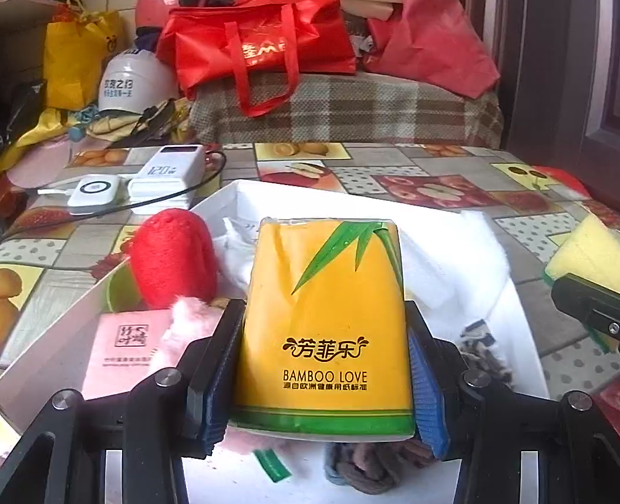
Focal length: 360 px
Q1. In the actual world, the pink tissue packet @ <120, 357> is how far from the sponge @ <598, 260>? (Unit: cm) Answer in a sentence.
A1. The segment joining the pink tissue packet @ <120, 357> and the sponge @ <598, 260> has a length of 23.3 cm.

Q2. Would the pink tissue packet @ <120, 357> be more than 12 cm from the camera in this shot?
A2. Yep.

Q3. What's the camera's distance to the yellow tissue pack @ <325, 322>? (Unit: cm) Answer in a sentence.
A3. The scene depth at the yellow tissue pack @ <325, 322> is 10.2 cm.

Q4. How far off is the red plush @ <172, 260> from whoever took this picture? (Unit: cm) Answer in a sentence.
A4. The red plush @ <172, 260> is at a depth of 19.7 cm.

Q5. Looking at this photo, is the spot at pixel <165, 355> or the spot at pixel <295, 174> farther from where the picture was taken? Answer in a sentence.
A5. Out of the spot at pixel <165, 355> and the spot at pixel <295, 174>, the one further from the camera is the spot at pixel <295, 174>.

